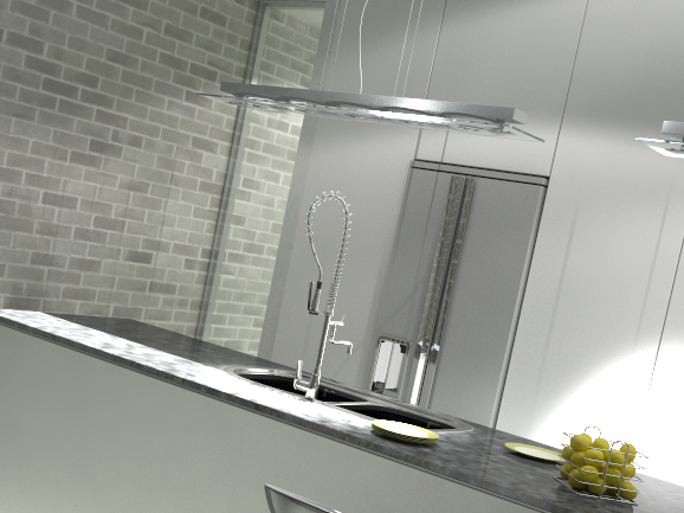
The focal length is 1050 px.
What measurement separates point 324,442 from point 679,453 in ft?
6.44

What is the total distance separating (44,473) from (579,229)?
2590mm

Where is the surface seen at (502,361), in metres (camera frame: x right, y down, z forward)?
(0.76, 0.50, 4.97)

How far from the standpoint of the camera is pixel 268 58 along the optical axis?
694 centimetres

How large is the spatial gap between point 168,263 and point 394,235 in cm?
192

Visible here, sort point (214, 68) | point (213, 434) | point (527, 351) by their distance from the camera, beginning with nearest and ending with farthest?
1. point (213, 434)
2. point (527, 351)
3. point (214, 68)

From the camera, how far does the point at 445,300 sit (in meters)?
5.15

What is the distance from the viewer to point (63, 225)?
6027 mm

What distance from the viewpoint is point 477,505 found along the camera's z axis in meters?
2.92

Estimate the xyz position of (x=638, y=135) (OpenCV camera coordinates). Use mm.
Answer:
(1309, -530, 4756)

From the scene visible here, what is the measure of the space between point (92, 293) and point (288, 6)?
2.24 m

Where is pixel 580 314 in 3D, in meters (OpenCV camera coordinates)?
(1.08, 0.27, 4.82)

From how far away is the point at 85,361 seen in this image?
12.9 ft

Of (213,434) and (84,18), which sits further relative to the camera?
(84,18)

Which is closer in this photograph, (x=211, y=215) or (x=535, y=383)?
(x=535, y=383)

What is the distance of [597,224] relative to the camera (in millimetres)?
4820

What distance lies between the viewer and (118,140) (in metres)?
6.26

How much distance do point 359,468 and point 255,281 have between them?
3736 millimetres

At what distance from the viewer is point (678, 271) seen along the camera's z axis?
4.59m

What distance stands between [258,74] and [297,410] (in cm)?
396

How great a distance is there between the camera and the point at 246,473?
11.2ft

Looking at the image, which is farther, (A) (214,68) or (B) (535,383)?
(A) (214,68)

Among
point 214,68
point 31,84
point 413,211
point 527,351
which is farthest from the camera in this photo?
point 214,68
